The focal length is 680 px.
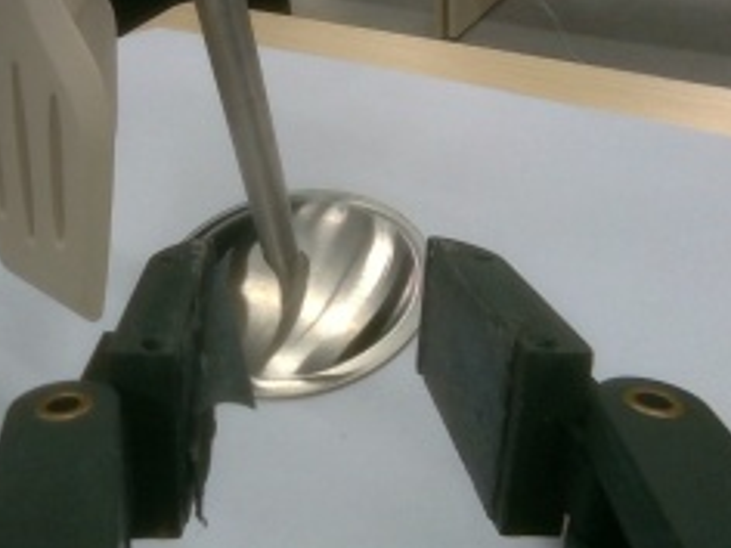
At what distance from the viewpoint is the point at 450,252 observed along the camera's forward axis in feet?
0.320

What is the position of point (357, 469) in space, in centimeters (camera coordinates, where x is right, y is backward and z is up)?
(-0.4, -27.6, -7.8)

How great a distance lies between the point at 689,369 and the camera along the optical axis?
0.302 meters

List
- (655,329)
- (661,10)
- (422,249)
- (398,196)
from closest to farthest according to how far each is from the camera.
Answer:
1. (655,329)
2. (422,249)
3. (398,196)
4. (661,10)

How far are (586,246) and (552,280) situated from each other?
0.099ft

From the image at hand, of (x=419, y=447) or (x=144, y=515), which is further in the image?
(x=419, y=447)

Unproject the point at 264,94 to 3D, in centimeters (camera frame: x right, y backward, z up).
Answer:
(-4.2, -27.2, 7.4)

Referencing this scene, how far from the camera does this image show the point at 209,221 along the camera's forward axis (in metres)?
0.396

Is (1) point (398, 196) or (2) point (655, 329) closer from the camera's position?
(2) point (655, 329)

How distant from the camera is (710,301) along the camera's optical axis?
0.327 m

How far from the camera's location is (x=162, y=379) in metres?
0.071

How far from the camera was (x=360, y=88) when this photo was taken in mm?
489

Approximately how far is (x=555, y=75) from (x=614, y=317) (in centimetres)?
25.5

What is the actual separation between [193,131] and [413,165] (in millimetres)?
165

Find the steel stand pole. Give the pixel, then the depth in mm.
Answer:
(230, 75), 259 mm

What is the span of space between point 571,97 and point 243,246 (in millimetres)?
266

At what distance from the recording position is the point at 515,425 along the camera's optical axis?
0.254ft

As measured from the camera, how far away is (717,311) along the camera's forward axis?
12.70 inches
